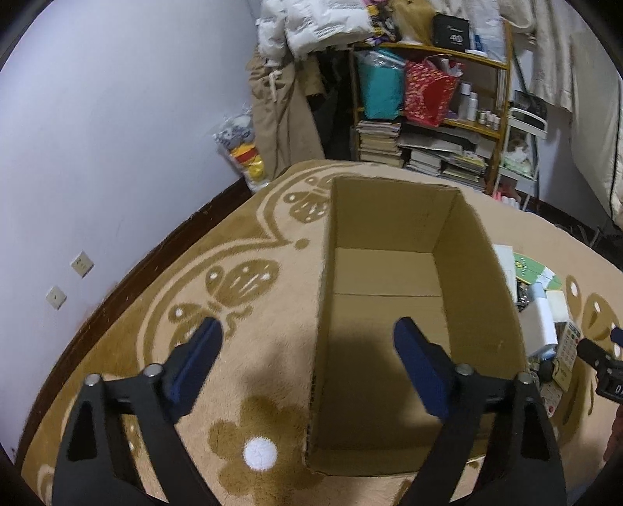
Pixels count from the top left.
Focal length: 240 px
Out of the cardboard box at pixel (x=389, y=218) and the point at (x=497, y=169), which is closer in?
cardboard box at pixel (x=389, y=218)

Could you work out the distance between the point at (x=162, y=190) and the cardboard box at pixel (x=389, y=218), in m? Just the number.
1.035

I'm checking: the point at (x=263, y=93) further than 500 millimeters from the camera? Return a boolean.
true

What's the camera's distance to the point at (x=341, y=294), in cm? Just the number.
26.8

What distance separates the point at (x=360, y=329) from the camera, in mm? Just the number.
239

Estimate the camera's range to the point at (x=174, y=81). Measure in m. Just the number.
0.734

